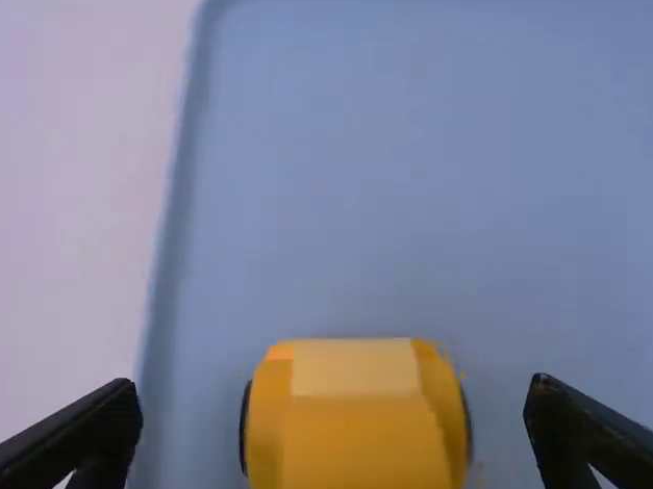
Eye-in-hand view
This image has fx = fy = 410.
Does the spot at pixel (x=605, y=359) lie beyond 0.08 m of the camera? Yes or no?
=> Yes
What distance is the spot at pixel (x=607, y=414) from the camera at? In metres, please.
=> ~0.070 m
Need depth of the spot at pixel (x=257, y=177) from the camera. In metres, please.
=> ~0.165 m
Next: the spot at pixel (x=68, y=409) or the spot at pixel (x=340, y=86), which is closer to the camera?
=> The spot at pixel (x=68, y=409)
What's the range from the camera to the spot at pixel (x=357, y=114)? In metres, please.
=> ~0.174 m
Is distance camera to the spot at pixel (x=546, y=27) smaller than 0.3 m? Yes or no?
=> Yes
Please give distance of the spot at pixel (x=68, y=409) from the spot at pixel (x=607, y=414). In metres, please.
=> ~0.098 m
Quick check: how far is the spot at pixel (x=257, y=177) from the spot at pixel (x=357, y=114)? In metres, please.
=> ~0.051 m
